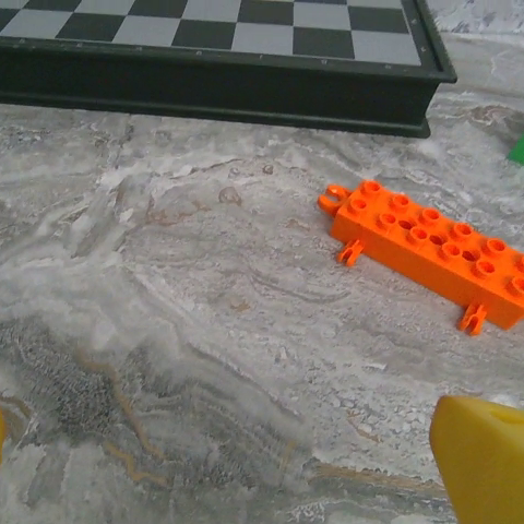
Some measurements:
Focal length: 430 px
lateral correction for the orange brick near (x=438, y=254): right
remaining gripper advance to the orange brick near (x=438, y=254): 120 millimetres
